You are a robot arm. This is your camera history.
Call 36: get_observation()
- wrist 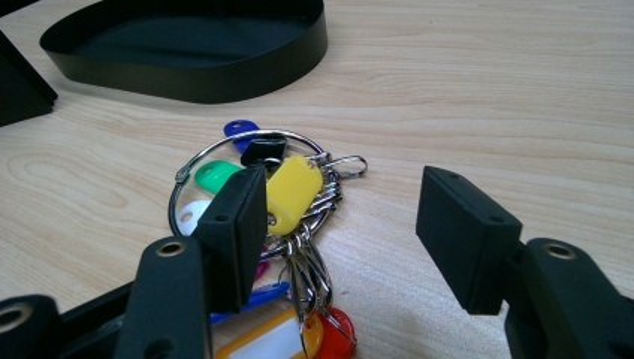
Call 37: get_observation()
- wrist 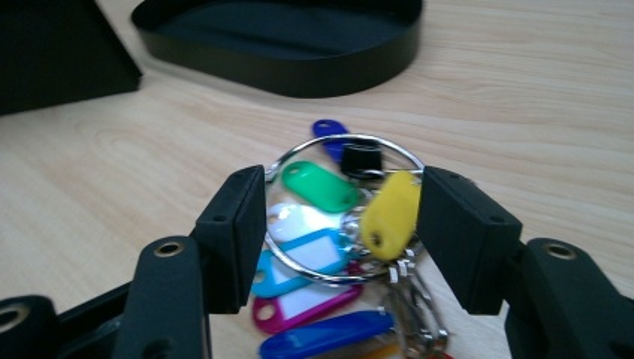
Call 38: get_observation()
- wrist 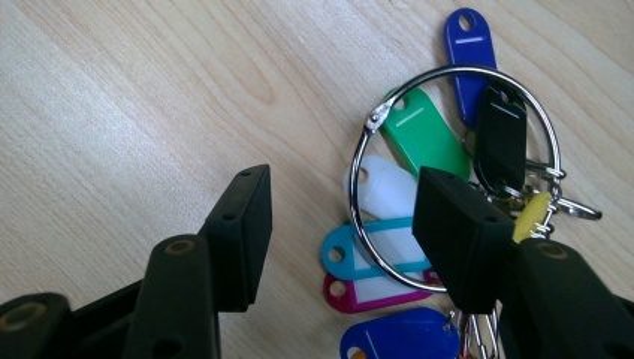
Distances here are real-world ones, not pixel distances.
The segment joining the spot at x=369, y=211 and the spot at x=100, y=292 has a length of 10.9 cm.
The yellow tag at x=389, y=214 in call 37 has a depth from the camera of 12.7 cm.
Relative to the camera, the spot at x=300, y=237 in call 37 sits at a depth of 14.7 cm.
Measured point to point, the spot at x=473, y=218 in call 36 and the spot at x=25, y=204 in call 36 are 24.4 cm apart.
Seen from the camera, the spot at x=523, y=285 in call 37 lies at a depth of 6.6 cm.
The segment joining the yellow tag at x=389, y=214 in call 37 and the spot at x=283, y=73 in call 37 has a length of 13.7 cm.
